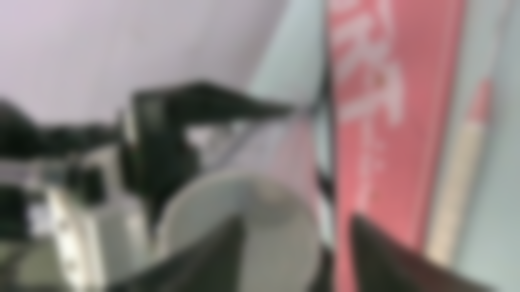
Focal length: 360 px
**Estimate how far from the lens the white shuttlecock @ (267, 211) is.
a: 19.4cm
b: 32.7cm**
a

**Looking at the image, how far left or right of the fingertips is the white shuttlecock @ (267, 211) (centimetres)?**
Left: 1.6cm

